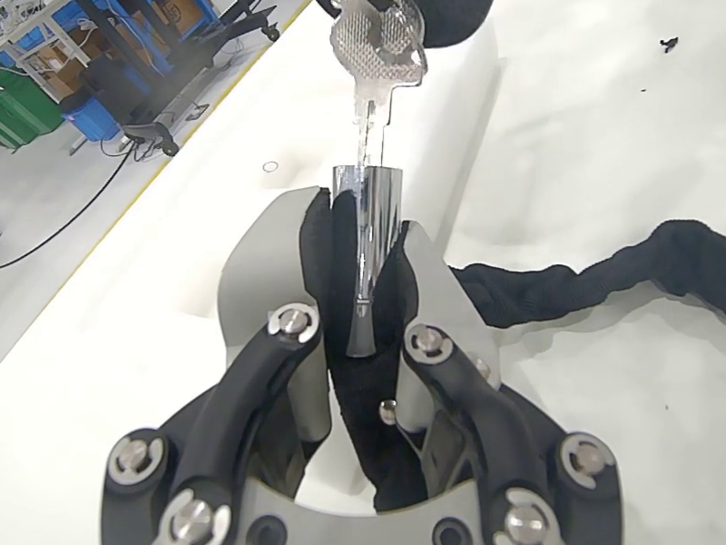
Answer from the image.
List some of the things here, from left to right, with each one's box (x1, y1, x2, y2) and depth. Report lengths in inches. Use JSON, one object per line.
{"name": "cardboard box", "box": [35, 44, 67, 72], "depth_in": 102.7}
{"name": "cardboard box", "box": [46, 59, 85, 100], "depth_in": 102.9}
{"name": "blue plastic bin", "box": [64, 98, 121, 141], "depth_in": 103.0}

